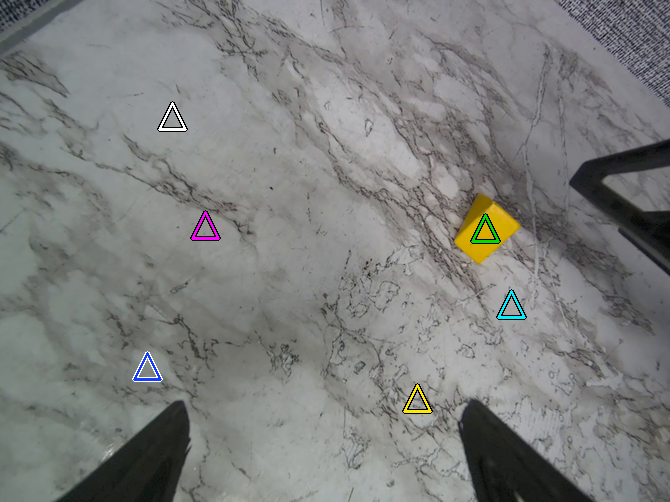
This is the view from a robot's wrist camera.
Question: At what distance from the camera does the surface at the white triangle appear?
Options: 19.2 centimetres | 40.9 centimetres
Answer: 19.2 centimetres

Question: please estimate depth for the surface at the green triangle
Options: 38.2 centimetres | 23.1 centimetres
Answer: 23.1 centimetres

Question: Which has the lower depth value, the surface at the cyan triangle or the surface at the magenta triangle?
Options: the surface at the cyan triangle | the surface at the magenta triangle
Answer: the surface at the magenta triangle

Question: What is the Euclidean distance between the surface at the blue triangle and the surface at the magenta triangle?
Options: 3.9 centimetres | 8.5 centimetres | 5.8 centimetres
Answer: 8.5 centimetres

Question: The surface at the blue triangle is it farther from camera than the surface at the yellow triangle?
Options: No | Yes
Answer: No

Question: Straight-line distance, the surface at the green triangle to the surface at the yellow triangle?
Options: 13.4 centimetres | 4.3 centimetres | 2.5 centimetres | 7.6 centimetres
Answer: 13.4 centimetres

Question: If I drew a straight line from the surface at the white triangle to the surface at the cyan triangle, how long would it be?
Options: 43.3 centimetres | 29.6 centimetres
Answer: 29.6 centimetres

